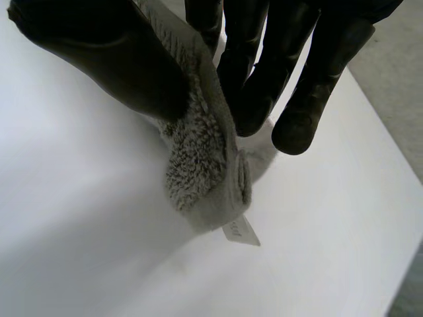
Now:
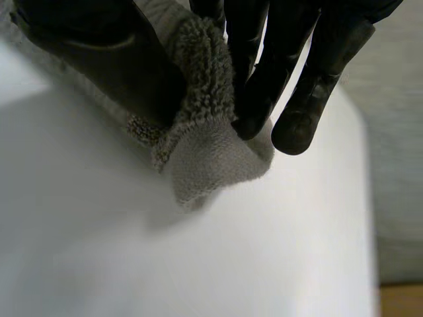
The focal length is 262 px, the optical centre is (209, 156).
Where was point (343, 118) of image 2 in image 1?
[400, 205]
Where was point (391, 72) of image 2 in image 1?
out of view
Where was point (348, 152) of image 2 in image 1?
[391, 236]
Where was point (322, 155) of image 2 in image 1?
[355, 233]
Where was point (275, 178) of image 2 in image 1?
[304, 241]
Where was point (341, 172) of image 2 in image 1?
[373, 250]
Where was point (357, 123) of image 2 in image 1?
[421, 210]
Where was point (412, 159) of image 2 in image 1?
out of view
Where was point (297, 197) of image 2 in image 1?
[318, 257]
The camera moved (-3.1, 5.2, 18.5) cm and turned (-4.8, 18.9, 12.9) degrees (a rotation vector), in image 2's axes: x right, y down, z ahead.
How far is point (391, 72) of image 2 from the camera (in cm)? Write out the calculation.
Same point in image 1: out of view, so can't triangulate
Depth by eye: about 54.2 cm
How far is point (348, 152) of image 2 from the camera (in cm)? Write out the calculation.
Same point in image 1: (391, 236)
Lens distortion: small
Without the rotation = (391, 236) rotated by (4.8, -18.9, -12.9) degrees = (291, 176)
Parallax in x = 291 - 348 = -57 px
Pixels from centre = 291 - 209 = 82 px
Depth = (focal length * move right - pixels from centre * move ahead) / parallax = (262 * (-3.1) - 82 * 18.5) / (-57) = (-812.2 - 1517) / (-57) = -2329.2 / (-57) = 40.9 cm
